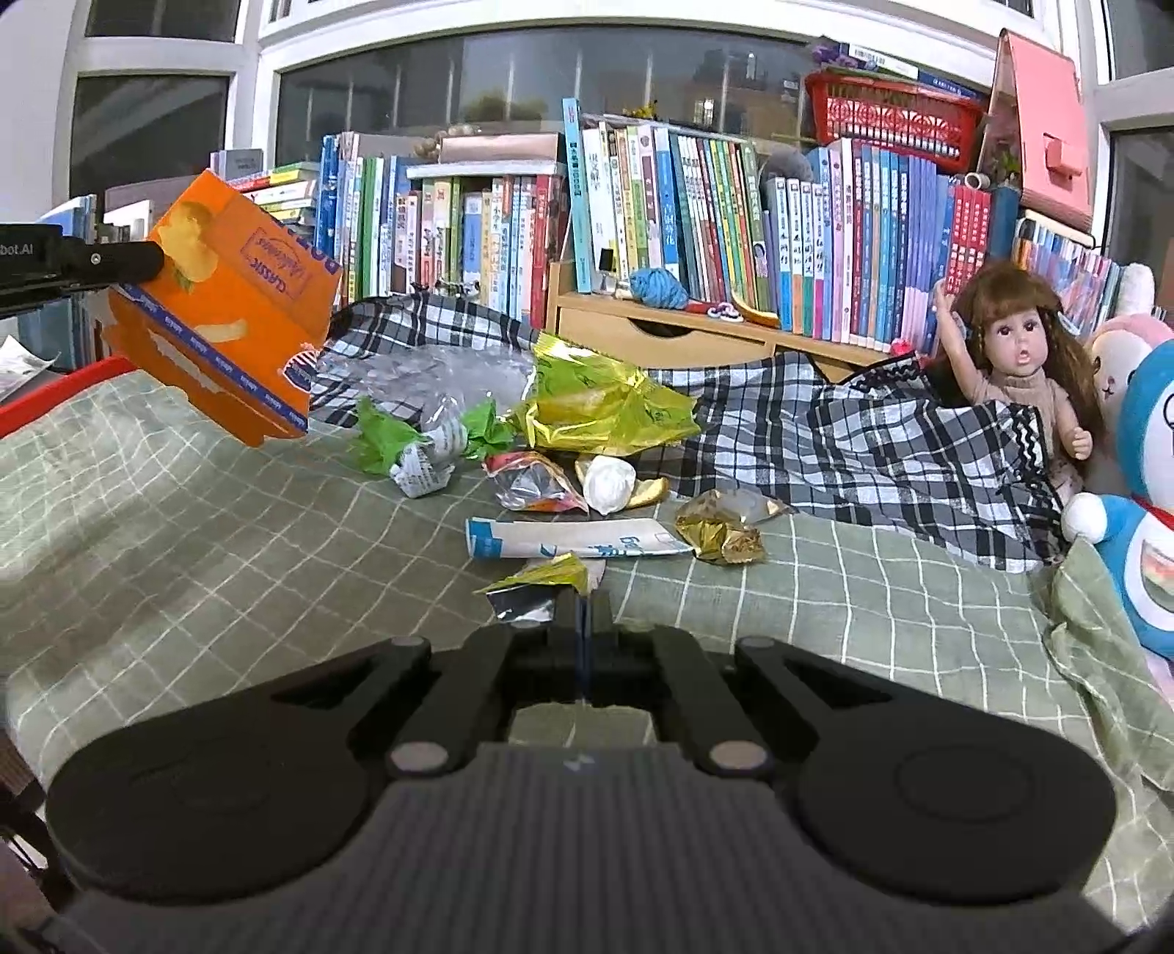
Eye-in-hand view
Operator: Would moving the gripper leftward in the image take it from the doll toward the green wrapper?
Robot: yes
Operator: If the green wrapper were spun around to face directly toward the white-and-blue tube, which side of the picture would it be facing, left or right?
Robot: right
